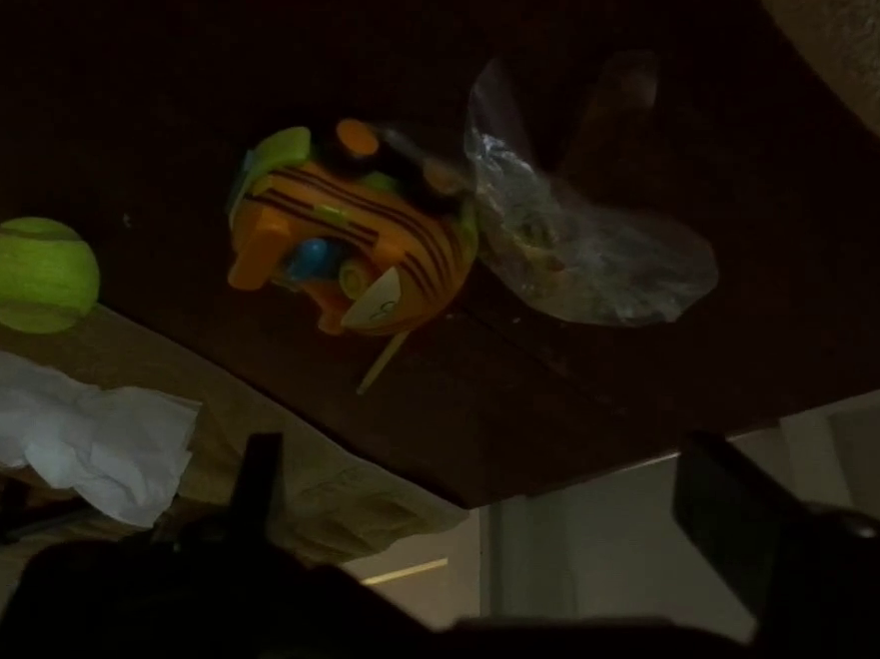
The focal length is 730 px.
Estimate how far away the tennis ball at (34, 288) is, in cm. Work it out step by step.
True size ≈ 6.1 cm
Edge pixels: (34, 217), (34, 333)
Size in pixels = 333 − 217 = 116 px
Distance = focal length × true size / size in pixels = 730 × 6.1 / 116 = 38.4 cm
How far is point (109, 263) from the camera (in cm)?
43.6
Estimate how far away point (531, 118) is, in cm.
32.0
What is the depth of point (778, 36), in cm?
28.1
